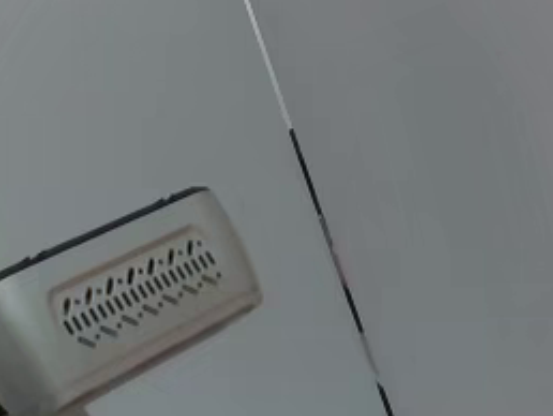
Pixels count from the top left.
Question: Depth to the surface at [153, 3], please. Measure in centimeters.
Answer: 99.1 cm.

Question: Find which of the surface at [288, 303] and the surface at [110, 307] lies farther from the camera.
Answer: The surface at [288, 303].

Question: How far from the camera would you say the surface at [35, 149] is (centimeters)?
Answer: 94.4 cm.

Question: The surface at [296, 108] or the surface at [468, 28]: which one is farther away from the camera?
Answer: The surface at [296, 108].

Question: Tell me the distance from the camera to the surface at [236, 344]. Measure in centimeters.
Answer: 99.4 cm.

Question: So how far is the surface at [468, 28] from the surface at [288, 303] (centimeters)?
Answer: 29.2 cm.

